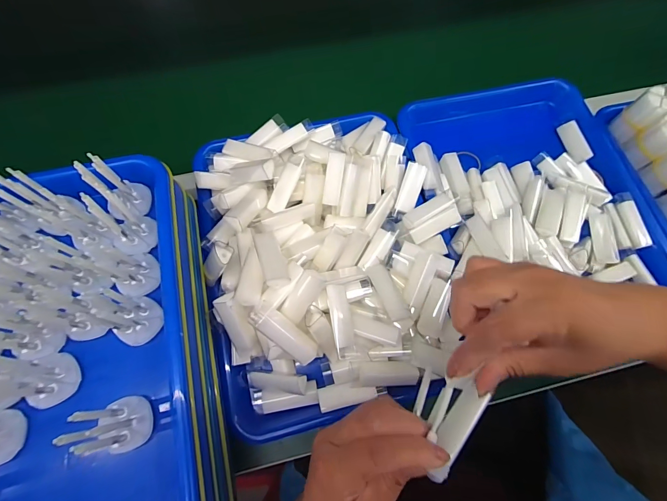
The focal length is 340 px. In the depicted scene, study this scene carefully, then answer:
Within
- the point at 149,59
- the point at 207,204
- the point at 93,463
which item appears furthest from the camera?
the point at 149,59

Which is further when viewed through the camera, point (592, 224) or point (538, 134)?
point (538, 134)

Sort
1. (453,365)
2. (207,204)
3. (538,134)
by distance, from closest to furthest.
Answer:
1. (453,365)
2. (207,204)
3. (538,134)

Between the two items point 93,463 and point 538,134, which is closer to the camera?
point 93,463

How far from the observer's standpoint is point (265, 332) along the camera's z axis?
28.4cm

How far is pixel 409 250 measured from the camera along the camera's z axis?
0.346 meters

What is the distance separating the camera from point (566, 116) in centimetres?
44.4

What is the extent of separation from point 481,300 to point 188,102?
1.826 m

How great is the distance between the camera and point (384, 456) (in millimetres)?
196

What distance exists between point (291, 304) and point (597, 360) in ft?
0.710

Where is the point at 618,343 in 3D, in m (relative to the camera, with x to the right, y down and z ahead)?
(0.164, 0.054, 0.193)

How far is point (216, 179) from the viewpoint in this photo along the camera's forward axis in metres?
0.376

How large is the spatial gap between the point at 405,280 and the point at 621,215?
0.278 meters

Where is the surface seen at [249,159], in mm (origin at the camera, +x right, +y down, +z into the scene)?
(-96, -105, 386)

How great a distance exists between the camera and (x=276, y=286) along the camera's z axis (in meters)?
0.293

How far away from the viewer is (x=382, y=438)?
20.0 cm

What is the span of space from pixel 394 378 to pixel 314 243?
0.488 ft

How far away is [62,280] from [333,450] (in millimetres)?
255

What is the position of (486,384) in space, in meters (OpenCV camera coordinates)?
(0.096, 0.084, 0.212)

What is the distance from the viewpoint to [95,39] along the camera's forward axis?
1217mm

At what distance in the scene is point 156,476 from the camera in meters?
0.243

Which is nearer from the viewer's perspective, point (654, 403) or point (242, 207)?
point (242, 207)

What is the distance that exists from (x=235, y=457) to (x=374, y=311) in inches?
7.49
